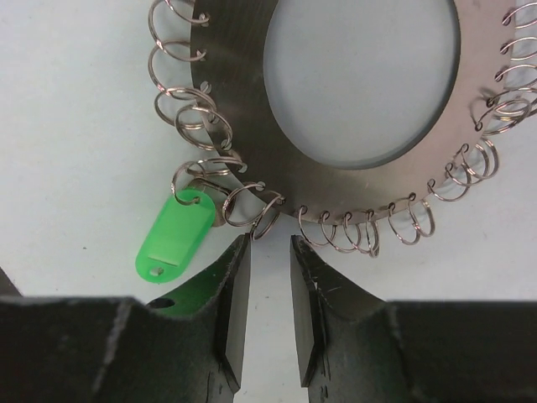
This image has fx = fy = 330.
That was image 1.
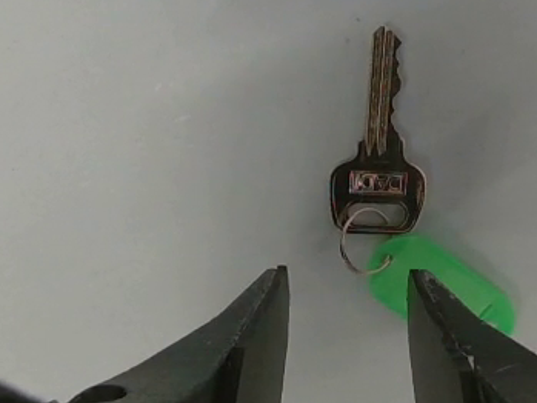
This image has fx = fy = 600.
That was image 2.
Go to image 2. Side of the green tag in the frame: right.
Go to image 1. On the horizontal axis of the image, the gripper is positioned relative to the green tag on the right.
